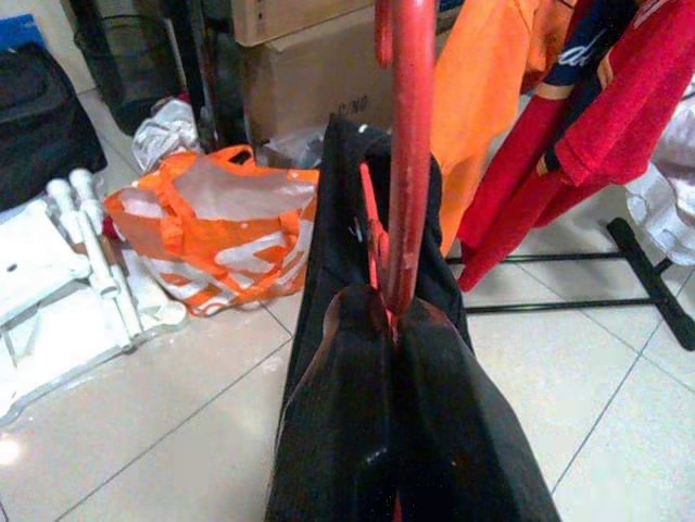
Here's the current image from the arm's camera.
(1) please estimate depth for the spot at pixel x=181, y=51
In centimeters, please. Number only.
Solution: 79.8
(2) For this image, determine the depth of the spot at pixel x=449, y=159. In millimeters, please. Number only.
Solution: 482
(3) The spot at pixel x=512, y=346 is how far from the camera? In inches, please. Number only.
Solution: 36.5
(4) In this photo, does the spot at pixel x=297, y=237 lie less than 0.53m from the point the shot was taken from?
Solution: no
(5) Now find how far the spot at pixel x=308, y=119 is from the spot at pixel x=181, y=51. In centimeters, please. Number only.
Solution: 30.5
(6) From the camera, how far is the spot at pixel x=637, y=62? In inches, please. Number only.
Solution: 16.7
